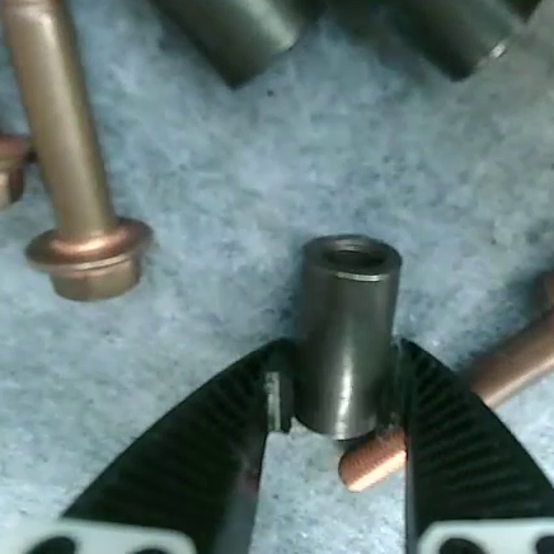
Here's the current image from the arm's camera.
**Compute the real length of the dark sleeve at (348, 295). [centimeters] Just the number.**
4.0

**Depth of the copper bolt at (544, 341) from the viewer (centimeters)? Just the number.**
10.3

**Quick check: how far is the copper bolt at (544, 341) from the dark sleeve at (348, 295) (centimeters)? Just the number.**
3.7

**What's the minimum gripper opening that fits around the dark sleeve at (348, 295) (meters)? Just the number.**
0.018

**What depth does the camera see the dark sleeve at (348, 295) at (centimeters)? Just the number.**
9.7

